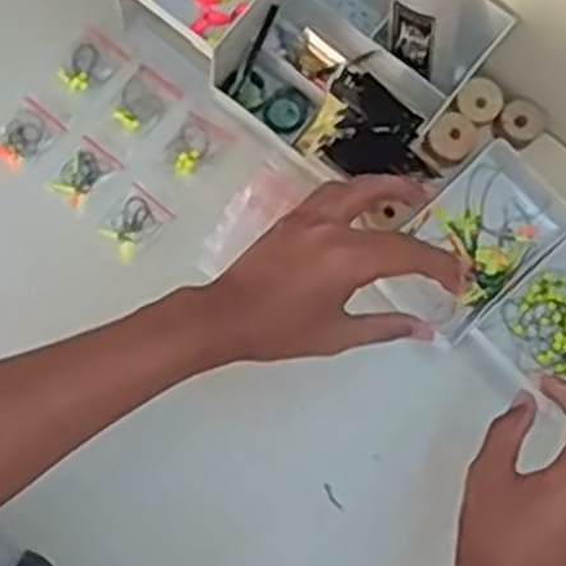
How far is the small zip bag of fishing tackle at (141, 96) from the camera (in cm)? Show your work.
Edge pixels: (164, 76), (119, 129)
True size ≈ 5.1 cm
Size in pixels = √((164 − 119)² + (129 − 76)²) = 70 px
Focal length ≈ 950 px
Depth = focal length × true size ÷ size in pixels = 950 × 5.1 ÷ 70 = 69.2 cm
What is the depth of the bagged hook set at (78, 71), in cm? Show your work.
Edge pixels: (111, 38), (48, 114)
True size ≈ 7.3 cm
Size in pixels = √((111 − 48)² + (114 − 38)²) = 99 px
Depth = focal length × true size ÷ size in pixels = 950 × 7.3 ÷ 99 = 70.1 cm
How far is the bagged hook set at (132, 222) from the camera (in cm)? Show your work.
Edge pixels: (164, 204), (118, 256)
True size ≈ 5.0 cm
Size in pixels = √((164 − 118)² + (256 − 204)²) = 69 px
Depth = focal length × true size ÷ size in pixels = 950 × 5.0 ÷ 69 = 68.8 cm
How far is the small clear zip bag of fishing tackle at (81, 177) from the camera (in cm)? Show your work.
Edge pixels: (59, 197), (106, 150)
True size ≈ 4.8 cm
Size in pixels = √((106 − 59)² + (197 − 150)²) = 66 px
Depth = focal length × true size ÷ size in pixels = 950 × 4.8 ÷ 66 = 69.1 cm
